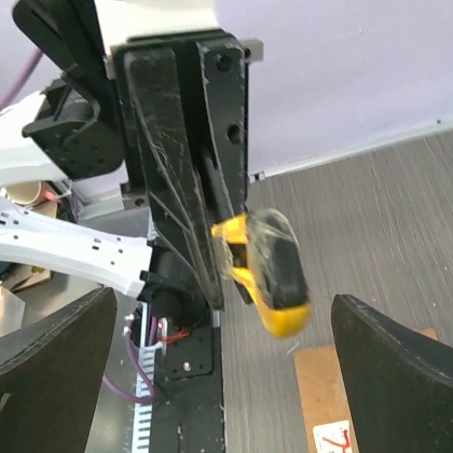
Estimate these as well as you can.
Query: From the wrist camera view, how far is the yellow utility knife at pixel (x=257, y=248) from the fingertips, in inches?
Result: 1.9 in
